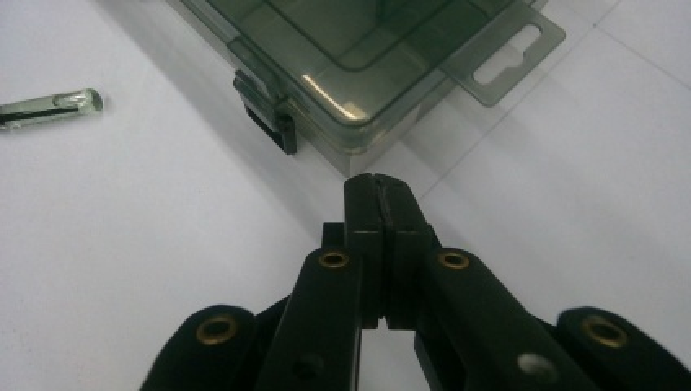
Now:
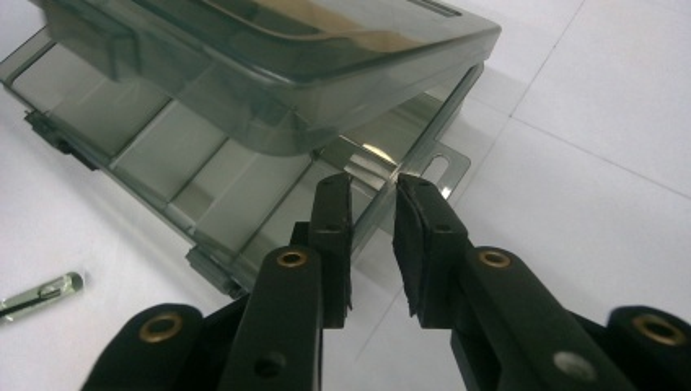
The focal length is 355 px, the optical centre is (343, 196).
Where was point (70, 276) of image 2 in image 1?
[91, 92]
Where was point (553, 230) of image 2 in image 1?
[618, 144]
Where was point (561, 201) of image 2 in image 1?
[632, 118]
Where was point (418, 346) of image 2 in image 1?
[459, 228]
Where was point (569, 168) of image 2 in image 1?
[647, 88]
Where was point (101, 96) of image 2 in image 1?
out of view
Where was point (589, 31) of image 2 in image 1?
out of view
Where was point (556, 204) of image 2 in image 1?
[626, 120]
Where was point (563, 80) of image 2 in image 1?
out of view
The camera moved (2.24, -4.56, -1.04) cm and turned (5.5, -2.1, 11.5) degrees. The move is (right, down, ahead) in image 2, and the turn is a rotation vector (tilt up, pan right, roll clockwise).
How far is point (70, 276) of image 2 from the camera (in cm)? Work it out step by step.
Match in image 1: (91, 92)
Lens distortion: small
With the camera's turn undone = (91, 92) rotated by (-5.5, 2.1, -11.5) degrees = (102, 178)
Shift in y = 178 - 276 = -98 px
Pixels from centre = 178 - 196 = -18 px
Depth = (focal length * move down - pixels from centre * move ahead) / shift = (355 * (-4.56) - (-18) * (-1.04)) / (-98) = (-1618.8 - 18.72) / (-98) = -1637.52 / (-98) = 16.7 cm
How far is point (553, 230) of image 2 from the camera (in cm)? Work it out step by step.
Match in image 1: (618, 144)
Lens distortion: small
With the camera's turn undone = (618, 144) rotated by (-5.5, 2.1, -11.5) degrees = (622, 122)
Shift in y = 122 - 230 = -108 px
Pixels from centre = 122 - 196 = -74 px
Depth = (focal length * move down - pixels from centre * move ahead) / shift = (355 * (-4.56) - (-74) * (-1.04)) / (-108) = (-1618.8 - 76.96) / (-108) = -1695.76 / (-108) = 15.7 cm
